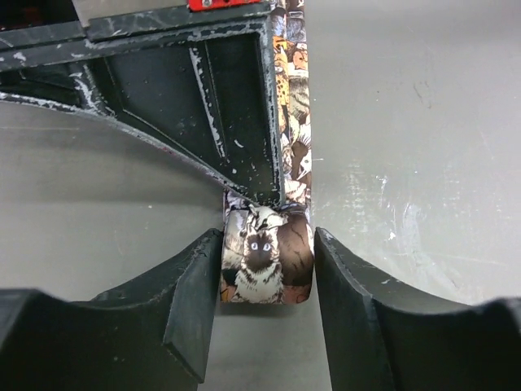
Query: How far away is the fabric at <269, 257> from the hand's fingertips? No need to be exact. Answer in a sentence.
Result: The fabric at <269, 257> is located 20 millimetres from the end effector's fingertips.
